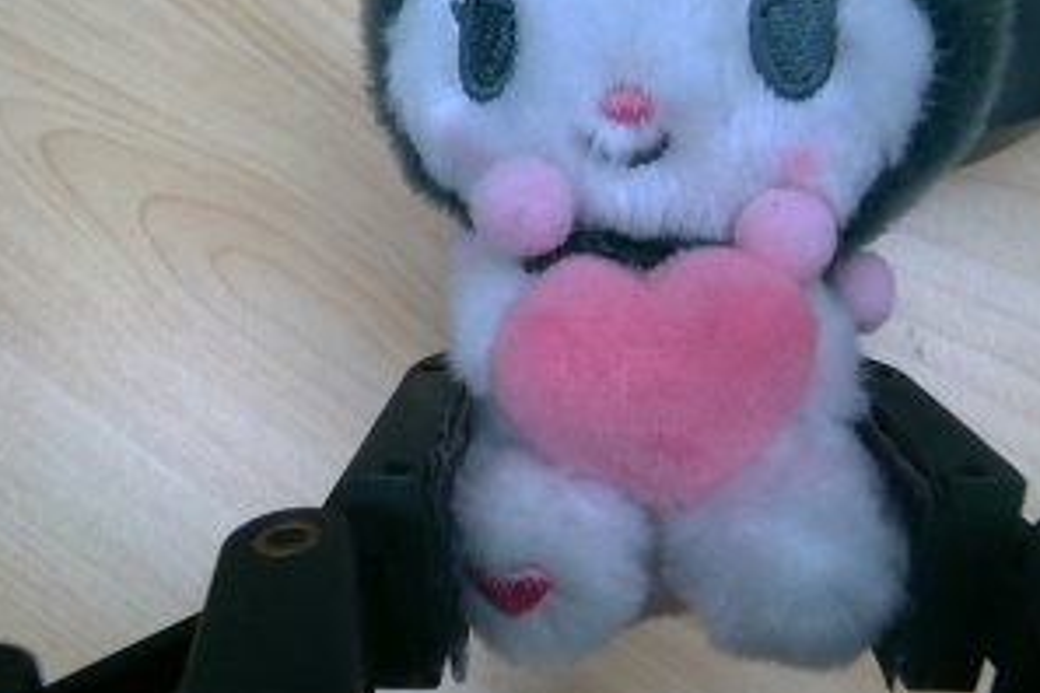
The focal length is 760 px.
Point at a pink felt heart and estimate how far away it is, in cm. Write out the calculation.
Position in the image: (653, 365)
Edge pixels: (526, 294), (783, 423)
Span in pixels = sqrt((783 - 526)^2 + (423 - 294)^2) = 288 px
True span ≈ 2.3 cm
Distance from the camera = focal length * true span / span in pixels = 760 * 2.3 / 288 = 6.1 cm
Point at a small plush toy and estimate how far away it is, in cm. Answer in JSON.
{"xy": [667, 120], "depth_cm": 6.3}
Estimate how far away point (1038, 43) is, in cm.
18.7
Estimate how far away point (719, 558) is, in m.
0.062
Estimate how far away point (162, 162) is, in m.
0.183
